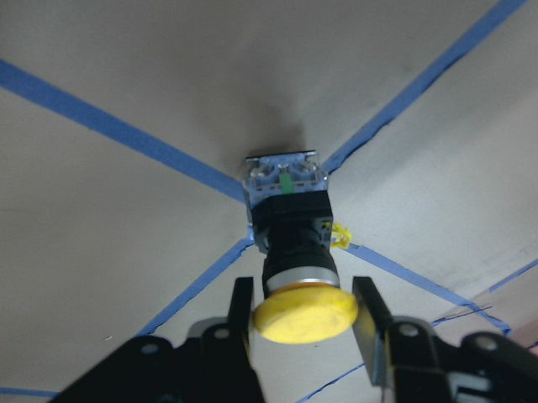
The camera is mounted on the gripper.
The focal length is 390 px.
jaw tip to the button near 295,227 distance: 3.1 centimetres
